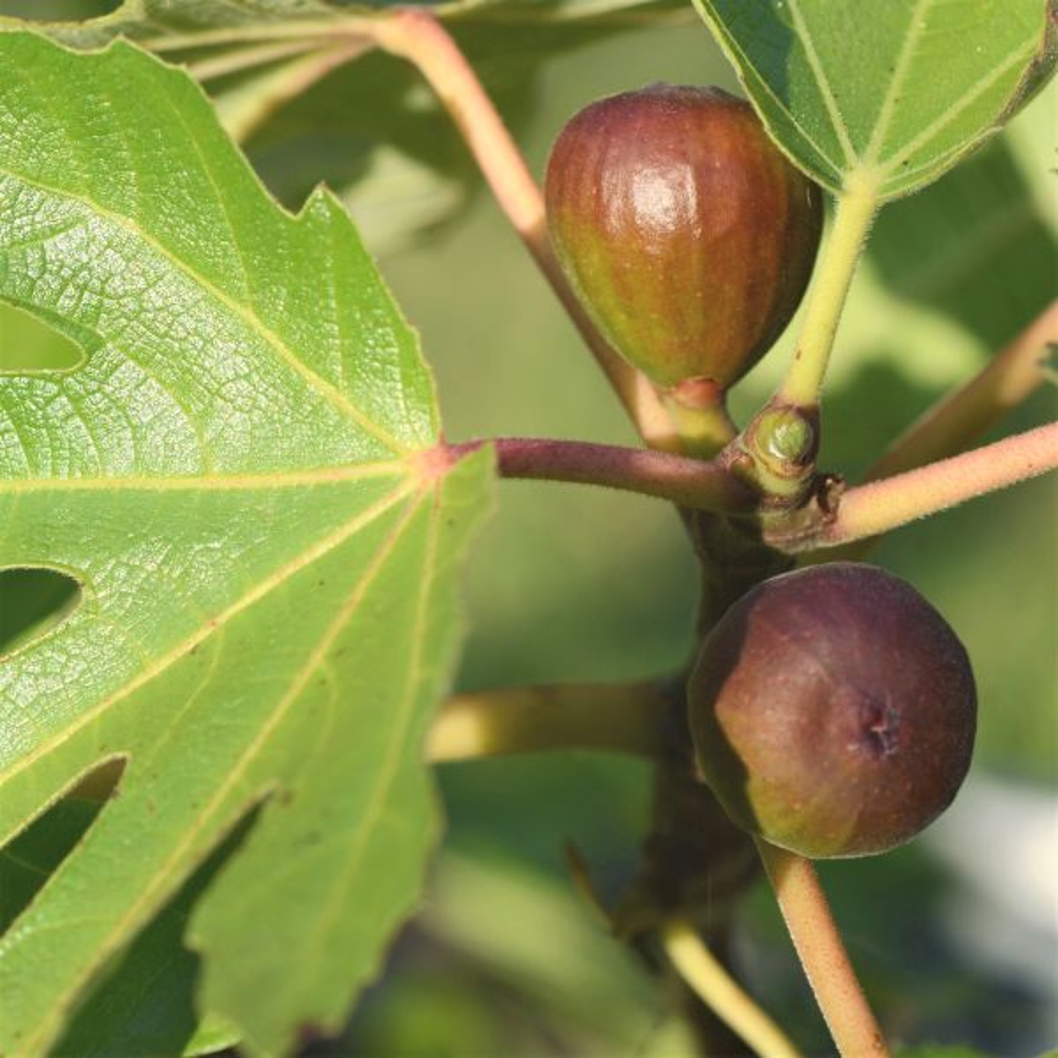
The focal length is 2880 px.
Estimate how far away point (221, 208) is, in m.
0.411
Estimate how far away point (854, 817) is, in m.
0.377
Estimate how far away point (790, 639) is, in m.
0.379
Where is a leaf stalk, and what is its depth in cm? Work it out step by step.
Location: (621, 469)
Edge pixels: (452, 445), (755, 494)
Span in the image = √((755 − 452)² + (494 − 445)²) = 307 px
Real span ≈ 4.1 cm
Depth = focal length × real span ÷ span in the image = 2880 × 4.1 ÷ 307 = 38.5 cm
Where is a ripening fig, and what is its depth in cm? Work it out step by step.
Location: (683, 230)
Edge pixels: (619, 96), (746, 371)
Span in the image = √((746 − 619)² + (371 − 96)²) = 303 px
Real span ≈ 4.3 cm
Depth = focal length × real span ÷ span in the image = 2880 × 4.3 ÷ 303 = 40.9 cm
